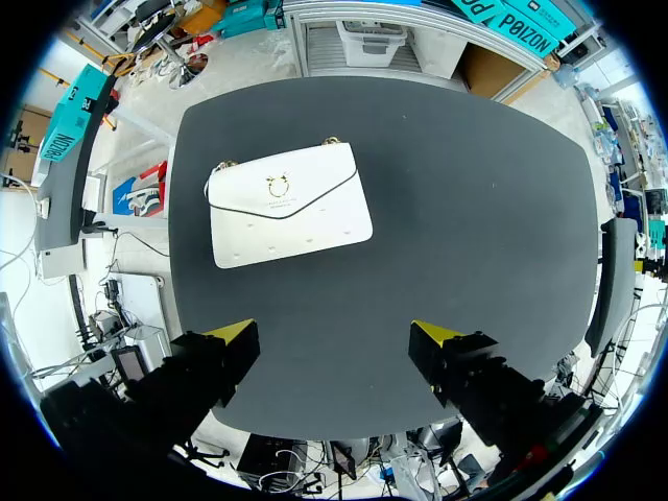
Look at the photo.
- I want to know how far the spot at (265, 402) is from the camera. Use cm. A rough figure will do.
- From the viewpoint of this photo, the spot at (265, 402) is 33 cm away.
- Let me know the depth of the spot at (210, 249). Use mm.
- In camera coordinates, the spot at (210, 249) has a depth of 321 mm.
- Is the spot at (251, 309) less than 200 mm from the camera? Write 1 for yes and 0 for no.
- 0
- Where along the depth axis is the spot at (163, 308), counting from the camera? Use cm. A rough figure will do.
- From the lens, the spot at (163, 308) is about 111 cm away.
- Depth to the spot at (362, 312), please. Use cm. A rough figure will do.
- Looking through the camera, the spot at (362, 312) is about 32 cm away.
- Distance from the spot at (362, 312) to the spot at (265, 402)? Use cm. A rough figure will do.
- The Euclidean distance from the spot at (265, 402) to the spot at (362, 312) measures 26 cm.
